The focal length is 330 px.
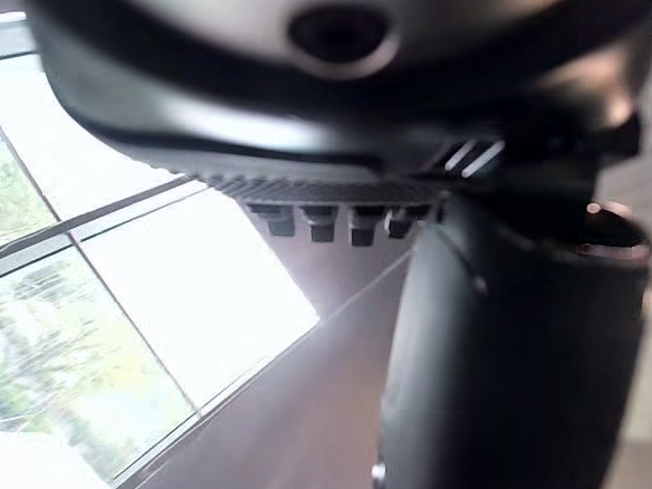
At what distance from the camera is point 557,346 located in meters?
0.050

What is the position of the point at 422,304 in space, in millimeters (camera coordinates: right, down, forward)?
(21, 13, 69)

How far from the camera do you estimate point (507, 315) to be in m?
0.054

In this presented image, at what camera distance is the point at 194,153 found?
0.192 feet

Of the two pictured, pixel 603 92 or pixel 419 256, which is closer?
pixel 603 92

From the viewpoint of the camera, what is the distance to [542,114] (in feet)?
0.153

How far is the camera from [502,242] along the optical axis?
5.4 centimetres

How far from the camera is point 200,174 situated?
6.5 centimetres

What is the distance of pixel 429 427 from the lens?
6.7 cm

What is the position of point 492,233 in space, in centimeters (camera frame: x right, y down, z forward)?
(2.8, -0.2, 5.5)

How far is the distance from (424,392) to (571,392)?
0.026 m

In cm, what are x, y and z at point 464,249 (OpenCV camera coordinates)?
(2.5, 0.1, 5.9)

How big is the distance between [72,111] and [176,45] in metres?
0.022

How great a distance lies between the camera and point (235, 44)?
4.6 centimetres

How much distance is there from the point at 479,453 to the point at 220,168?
71 millimetres

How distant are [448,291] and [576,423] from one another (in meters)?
0.029

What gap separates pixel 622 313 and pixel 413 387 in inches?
1.57

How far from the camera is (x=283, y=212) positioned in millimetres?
103

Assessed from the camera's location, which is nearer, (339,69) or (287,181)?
(339,69)
